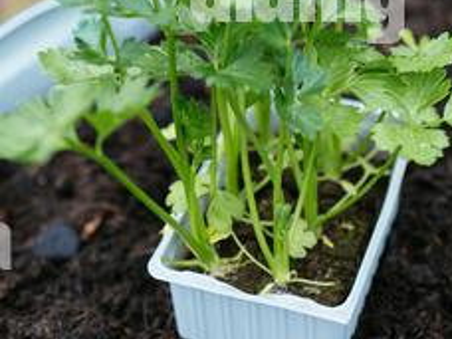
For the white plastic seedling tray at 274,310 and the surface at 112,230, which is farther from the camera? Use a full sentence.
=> When the white plastic seedling tray at 274,310 and the surface at 112,230 are compared by camera distance, the farther is the surface at 112,230.
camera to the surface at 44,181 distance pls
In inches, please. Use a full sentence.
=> The camera sees the surface at 44,181 at a depth of 36.5 inches.
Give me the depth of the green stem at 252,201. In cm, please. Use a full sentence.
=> Measured from the camera, the green stem at 252,201 is 77.4 centimeters away.
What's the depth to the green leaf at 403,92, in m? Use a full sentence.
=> Looking through the camera, the green leaf at 403,92 is about 0.748 meters away.
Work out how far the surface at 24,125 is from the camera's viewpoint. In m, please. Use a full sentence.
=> From the lens, the surface at 24,125 is about 0.654 meters away.
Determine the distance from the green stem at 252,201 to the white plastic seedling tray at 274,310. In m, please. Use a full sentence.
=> The distance of the green stem at 252,201 from the white plastic seedling tray at 274,310 is about 0.052 meters.
